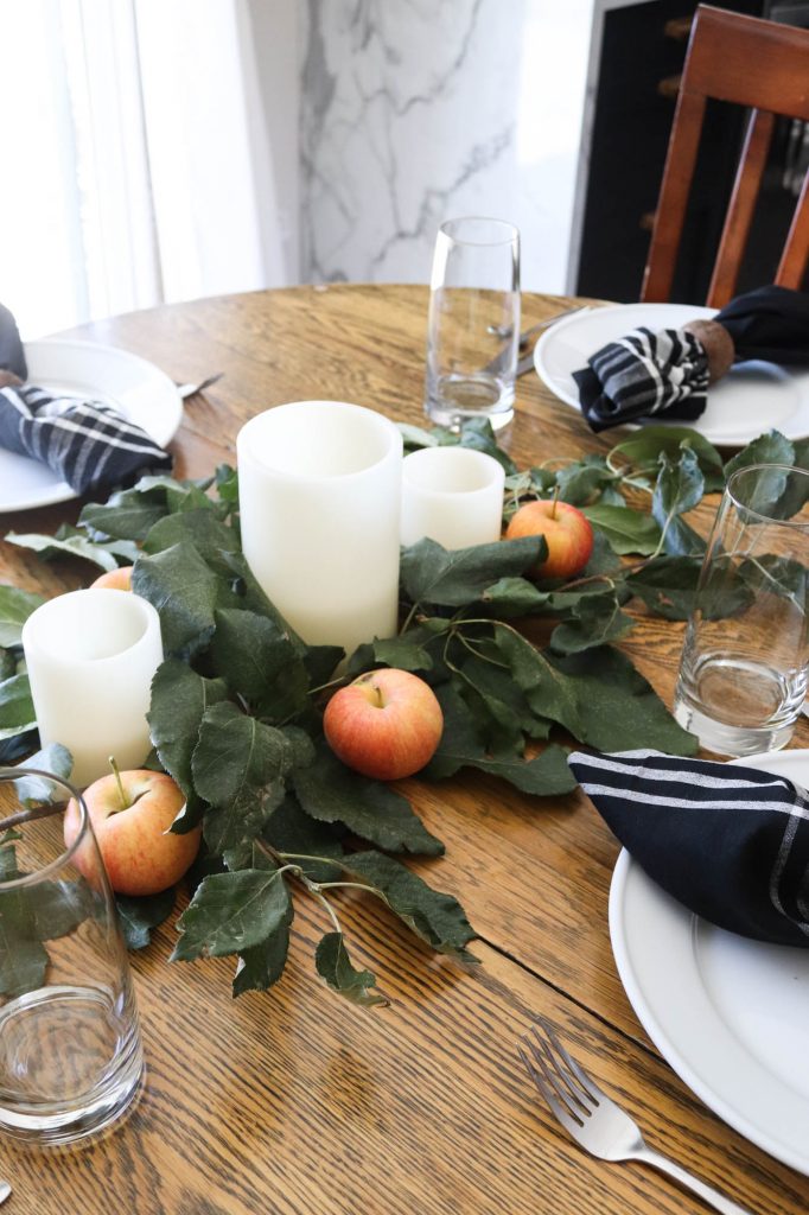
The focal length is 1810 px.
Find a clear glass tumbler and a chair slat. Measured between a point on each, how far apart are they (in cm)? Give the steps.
Clear glass tumbler: pixel (472, 322), depth ≈ 136.8 cm
Chair slat: pixel (741, 209), depth ≈ 171.4 cm
Difference across the image ≈ 31.2 cm
Depth difference = 171.4 − 136.8 = 34.6 cm
Total distance = √(difference across the image² + depth difference²) = √(31.2² + 34.6²) = 46.6 cm
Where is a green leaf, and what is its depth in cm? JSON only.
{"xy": [182, 726], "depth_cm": 98.3}
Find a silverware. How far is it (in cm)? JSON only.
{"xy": [527, 338], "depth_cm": 157.8}
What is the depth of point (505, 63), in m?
2.303
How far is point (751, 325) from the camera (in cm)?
145.9
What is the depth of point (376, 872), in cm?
99.2
